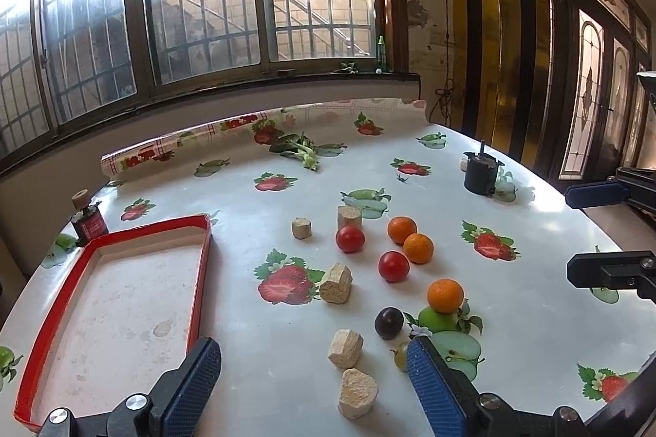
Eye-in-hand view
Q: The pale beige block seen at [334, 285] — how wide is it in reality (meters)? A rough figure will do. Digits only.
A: 0.03
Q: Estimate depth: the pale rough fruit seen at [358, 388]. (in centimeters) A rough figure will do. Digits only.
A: 19
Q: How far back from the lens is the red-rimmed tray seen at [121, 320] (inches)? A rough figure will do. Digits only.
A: 11
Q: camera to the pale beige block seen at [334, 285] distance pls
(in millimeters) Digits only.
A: 282
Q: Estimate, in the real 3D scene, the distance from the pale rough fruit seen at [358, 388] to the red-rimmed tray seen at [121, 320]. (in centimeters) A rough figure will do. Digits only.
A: 26
